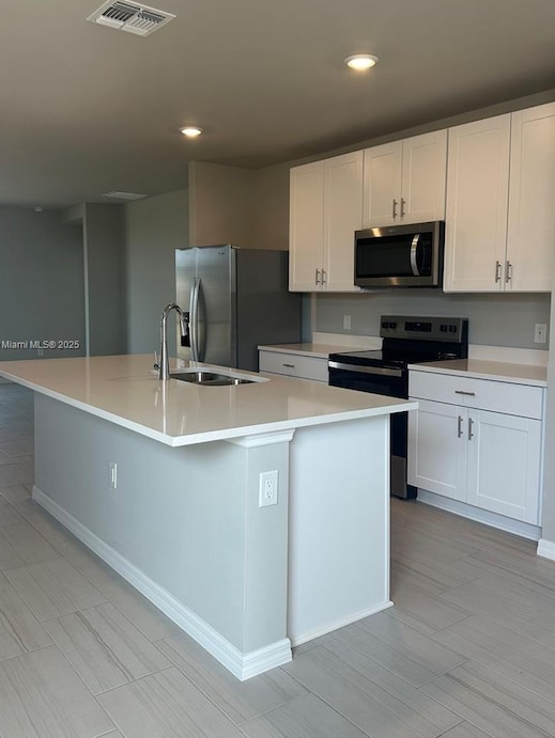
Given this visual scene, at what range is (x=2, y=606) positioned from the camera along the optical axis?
2.66m

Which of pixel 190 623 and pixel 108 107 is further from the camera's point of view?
pixel 108 107

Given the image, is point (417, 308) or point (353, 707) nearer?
point (353, 707)

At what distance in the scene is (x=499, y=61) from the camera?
3.16 m

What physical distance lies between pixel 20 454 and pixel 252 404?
3.32m

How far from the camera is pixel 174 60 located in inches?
124

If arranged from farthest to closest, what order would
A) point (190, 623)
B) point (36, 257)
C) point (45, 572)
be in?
point (36, 257) → point (45, 572) → point (190, 623)

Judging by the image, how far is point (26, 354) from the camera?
9.33m

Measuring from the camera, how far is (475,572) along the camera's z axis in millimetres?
2982

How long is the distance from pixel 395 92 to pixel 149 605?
9.94ft

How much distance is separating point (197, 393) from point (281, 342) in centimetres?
267

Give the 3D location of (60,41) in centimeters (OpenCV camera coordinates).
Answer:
(-103, -156, 295)

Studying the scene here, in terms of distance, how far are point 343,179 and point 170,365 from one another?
6.48 ft

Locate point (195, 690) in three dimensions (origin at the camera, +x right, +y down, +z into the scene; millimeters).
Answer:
(-267, 1044, 2096)

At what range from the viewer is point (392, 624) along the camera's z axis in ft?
8.28

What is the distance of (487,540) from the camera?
11.1 ft

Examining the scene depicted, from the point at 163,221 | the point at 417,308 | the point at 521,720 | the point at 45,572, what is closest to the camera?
the point at 521,720

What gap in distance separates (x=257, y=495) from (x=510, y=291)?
84.1 inches

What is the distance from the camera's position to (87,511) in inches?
130

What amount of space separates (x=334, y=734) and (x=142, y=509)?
1.26 meters

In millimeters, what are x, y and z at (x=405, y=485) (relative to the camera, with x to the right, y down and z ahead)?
(805, 729, 3985)

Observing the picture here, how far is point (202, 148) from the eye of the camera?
5.10 meters

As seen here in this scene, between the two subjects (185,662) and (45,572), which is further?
(45,572)
